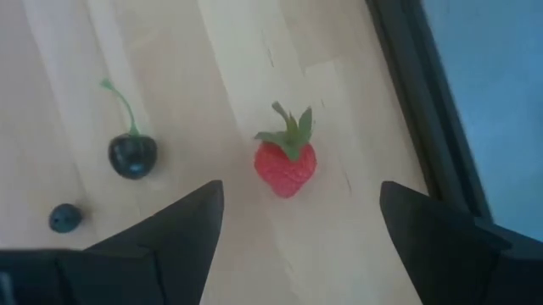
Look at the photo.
[request] For a vector drawn from the dark cherry at column 132, row 148 to the small red strawberry at column 285, row 160 in image coordinates, does its horizontal component point right or left?
[reply] right
[request] Poking the dark cherry at column 132, row 148 so it drifts toward the small red strawberry at column 285, row 160: right or left side, as the camera sees it?
[reply] left
